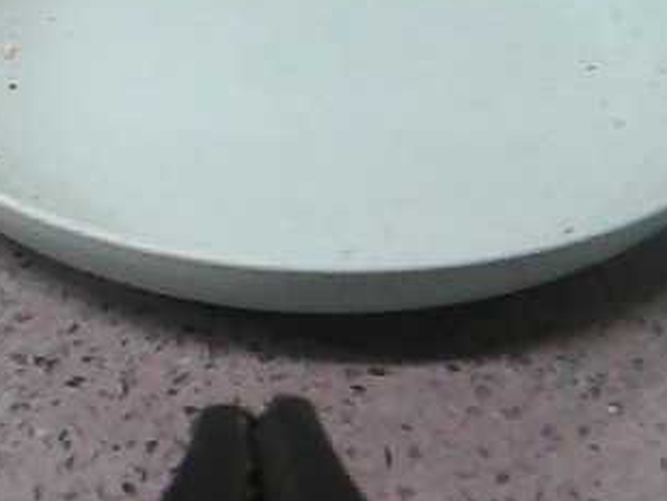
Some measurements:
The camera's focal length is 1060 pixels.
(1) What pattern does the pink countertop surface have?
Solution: Dark and light speckles
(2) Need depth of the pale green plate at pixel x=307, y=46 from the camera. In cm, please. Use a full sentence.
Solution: Seen from the camera, the pale green plate at pixel x=307, y=46 lies at a depth of 25.6 cm.
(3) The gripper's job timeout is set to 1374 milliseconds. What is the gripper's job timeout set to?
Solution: The job timeout is set to 1374 milliseconds.
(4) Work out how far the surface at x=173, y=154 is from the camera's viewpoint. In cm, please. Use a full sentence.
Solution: Along the camera's viewing axis, the surface at x=173, y=154 is 21.9 cm out.
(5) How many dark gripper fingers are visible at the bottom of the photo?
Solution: Two
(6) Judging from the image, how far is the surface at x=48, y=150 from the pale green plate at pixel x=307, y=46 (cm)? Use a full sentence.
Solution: Taking depth into account, the surface at x=48, y=150 and the pale green plate at pixel x=307, y=46 are 7.2 cm apart.
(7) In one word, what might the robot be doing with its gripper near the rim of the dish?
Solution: Grasping
